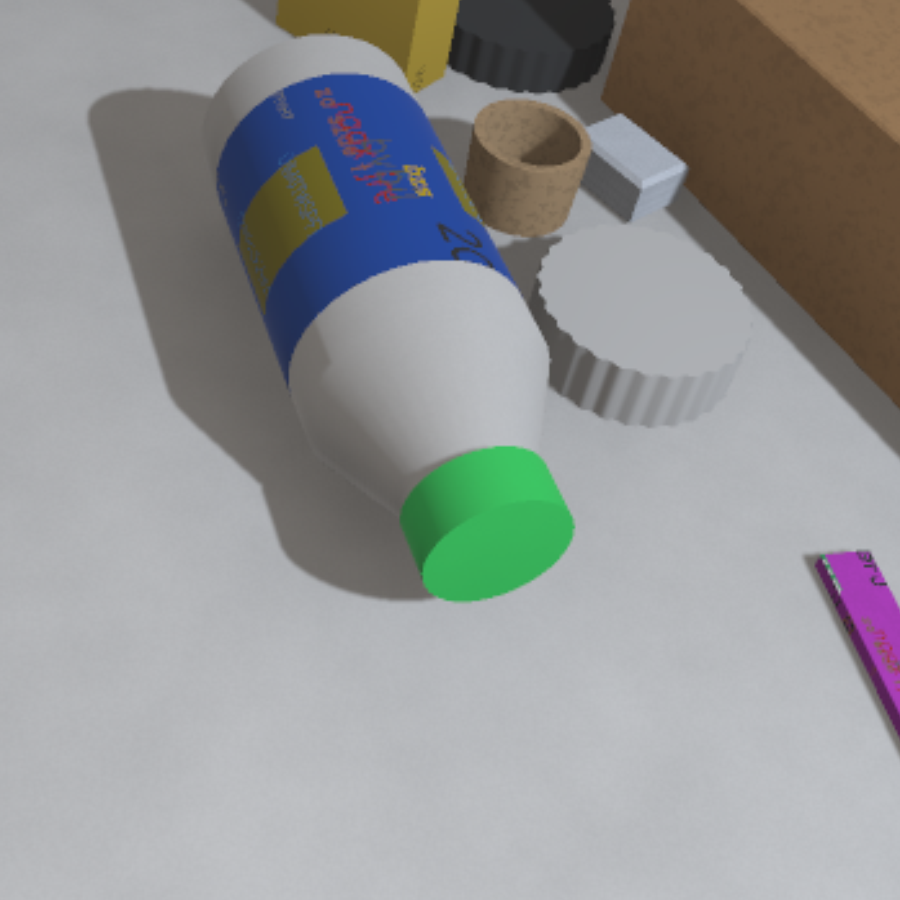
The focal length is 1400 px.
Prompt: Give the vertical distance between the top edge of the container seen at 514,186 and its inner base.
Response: 1.6 cm

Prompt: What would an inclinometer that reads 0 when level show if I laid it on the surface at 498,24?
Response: 0 degrees

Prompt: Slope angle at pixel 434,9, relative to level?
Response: 90 degrees

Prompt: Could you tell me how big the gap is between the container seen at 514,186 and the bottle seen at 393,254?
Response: 1.8 cm

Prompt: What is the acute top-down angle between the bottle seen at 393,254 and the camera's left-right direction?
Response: 70 degrees

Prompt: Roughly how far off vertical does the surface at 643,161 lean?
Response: 89 degrees

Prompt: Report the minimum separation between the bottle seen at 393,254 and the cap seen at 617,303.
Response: 1.5 cm

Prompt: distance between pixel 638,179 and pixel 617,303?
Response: 5.4 cm

